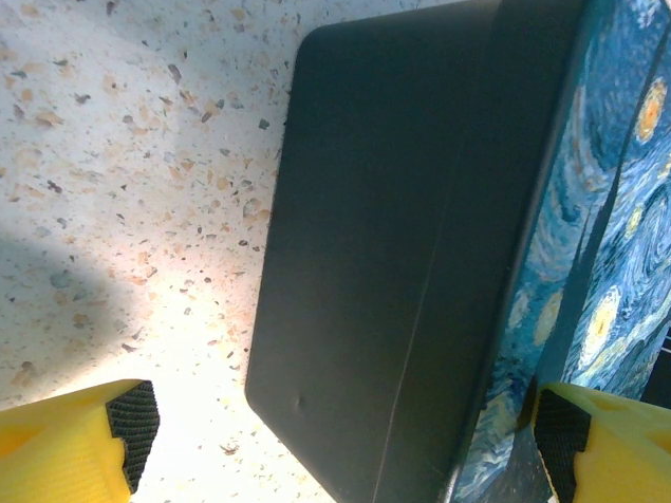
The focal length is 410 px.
In camera coordinates, the painted box seen at (399, 241) has a depth of 8.2 cm.
As far as I can tell, the spot at pixel (523, 330) is 7.1 cm from the camera.
The camera sees the spot at pixel (317, 131) at a depth of 10.4 cm.
The 3D distance between the painted box seen at (399, 241) and the spot at pixel (523, 330) comes to 2.8 cm.
From the spot at pixel (317, 131) to the spot at pixel (91, 412) it is 7.7 cm.
The spot at pixel (161, 383) and the spot at pixel (253, 50) sit about 9.2 cm from each other.
In this photo, of the spot at pixel (444, 90) and the spot at pixel (253, 50), the more distant one is the spot at pixel (253, 50).
